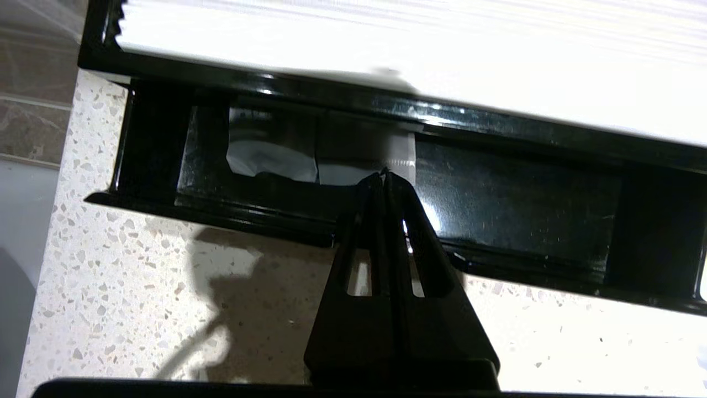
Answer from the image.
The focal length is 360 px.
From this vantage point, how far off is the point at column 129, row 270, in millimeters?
Approx. 178 millimeters

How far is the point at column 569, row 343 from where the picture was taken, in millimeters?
Approx. 170 millimeters

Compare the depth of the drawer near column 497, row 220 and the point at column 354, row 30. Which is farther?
The drawer near column 497, row 220

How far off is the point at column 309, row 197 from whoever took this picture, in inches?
Approx. 6.4 inches

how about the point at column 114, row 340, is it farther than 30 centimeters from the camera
No

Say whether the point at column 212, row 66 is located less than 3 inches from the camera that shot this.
No

